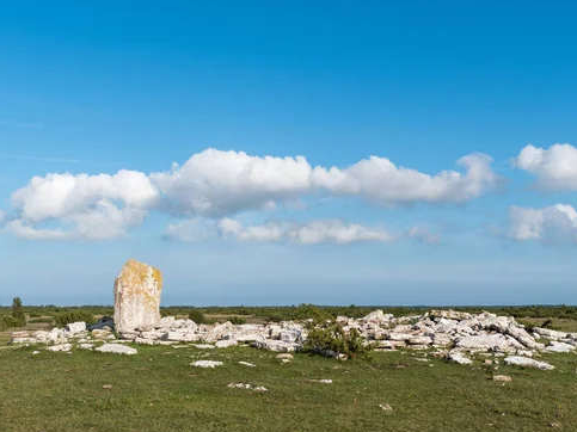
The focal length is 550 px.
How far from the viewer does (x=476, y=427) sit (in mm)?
13976

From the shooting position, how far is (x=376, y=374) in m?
21.3

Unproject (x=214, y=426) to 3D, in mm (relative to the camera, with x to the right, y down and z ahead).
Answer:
(-1856, 5299, 13812)

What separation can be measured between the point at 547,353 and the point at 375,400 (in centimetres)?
1358

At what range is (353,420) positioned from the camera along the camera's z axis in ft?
47.6

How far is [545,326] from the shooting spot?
41710 mm

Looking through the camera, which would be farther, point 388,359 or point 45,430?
point 388,359

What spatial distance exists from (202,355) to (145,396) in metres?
8.69

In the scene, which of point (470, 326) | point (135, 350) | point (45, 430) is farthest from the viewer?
point (470, 326)

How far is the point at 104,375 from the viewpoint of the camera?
20678 millimetres

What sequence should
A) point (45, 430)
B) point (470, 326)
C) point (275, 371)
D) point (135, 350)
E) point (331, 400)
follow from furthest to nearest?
point (470, 326)
point (135, 350)
point (275, 371)
point (331, 400)
point (45, 430)

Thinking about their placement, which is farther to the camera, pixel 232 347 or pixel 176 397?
pixel 232 347

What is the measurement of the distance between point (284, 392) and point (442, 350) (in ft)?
39.9

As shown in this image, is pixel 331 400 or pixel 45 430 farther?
pixel 331 400

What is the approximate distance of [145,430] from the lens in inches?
531

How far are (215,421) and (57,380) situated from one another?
8350mm

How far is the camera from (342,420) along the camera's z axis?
47.4 ft

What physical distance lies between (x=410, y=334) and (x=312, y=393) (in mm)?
15308

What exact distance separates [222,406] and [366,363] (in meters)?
9.58

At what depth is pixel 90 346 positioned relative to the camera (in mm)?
27090

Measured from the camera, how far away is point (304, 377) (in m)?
20.6

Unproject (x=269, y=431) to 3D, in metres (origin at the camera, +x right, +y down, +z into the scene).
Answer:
(-0.47, 5.30, 13.47)

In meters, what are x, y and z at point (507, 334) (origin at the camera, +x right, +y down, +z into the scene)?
(12.32, 6.71, 30.71)
